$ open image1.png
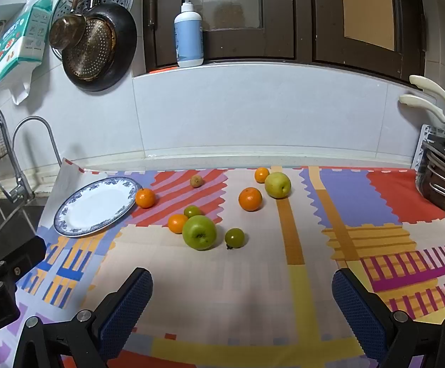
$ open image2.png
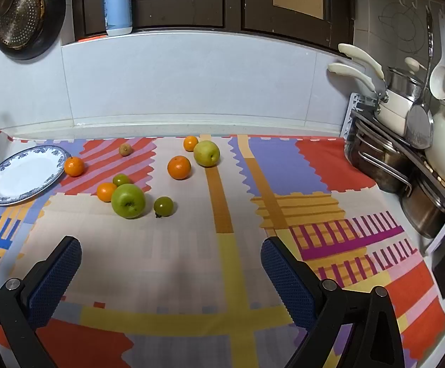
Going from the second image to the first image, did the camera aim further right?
no
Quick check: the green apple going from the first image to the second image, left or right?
left
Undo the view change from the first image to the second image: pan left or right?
left
